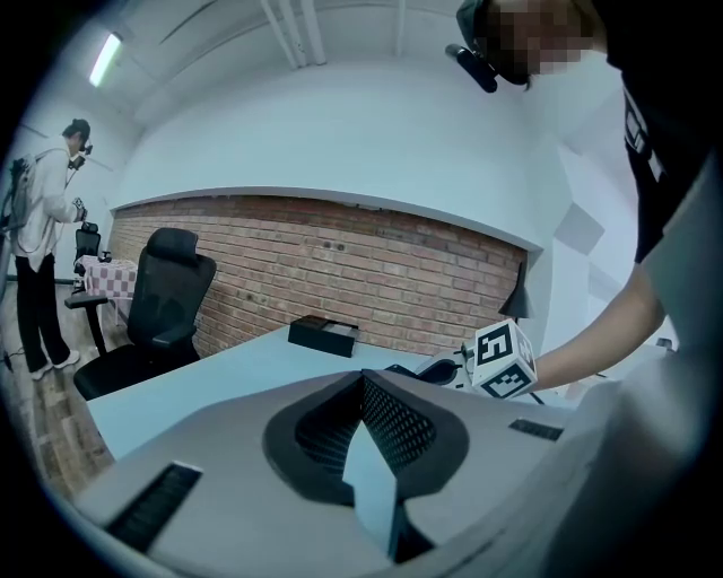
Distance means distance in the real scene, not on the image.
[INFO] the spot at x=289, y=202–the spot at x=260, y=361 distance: 80.6 cm.
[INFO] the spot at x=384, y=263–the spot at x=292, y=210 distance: 57.5 cm.
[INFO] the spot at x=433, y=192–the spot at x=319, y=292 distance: 71.1 cm.
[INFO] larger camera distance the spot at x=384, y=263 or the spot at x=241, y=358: The spot at x=384, y=263.
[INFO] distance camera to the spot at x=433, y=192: 67.1 cm.
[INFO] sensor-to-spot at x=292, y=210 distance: 84.1 cm.
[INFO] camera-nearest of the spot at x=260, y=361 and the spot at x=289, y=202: The spot at x=260, y=361.
